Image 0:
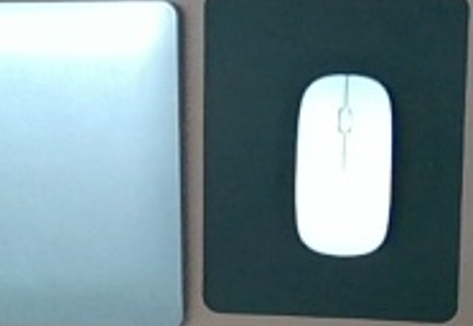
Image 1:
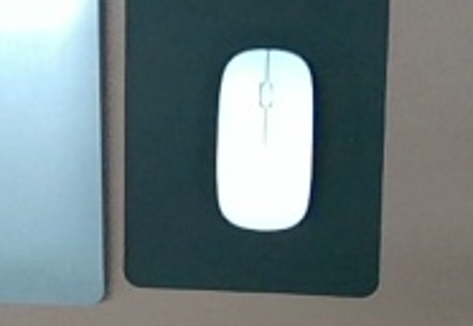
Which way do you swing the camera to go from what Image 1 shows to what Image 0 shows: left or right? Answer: Left
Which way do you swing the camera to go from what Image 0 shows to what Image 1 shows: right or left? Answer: Right
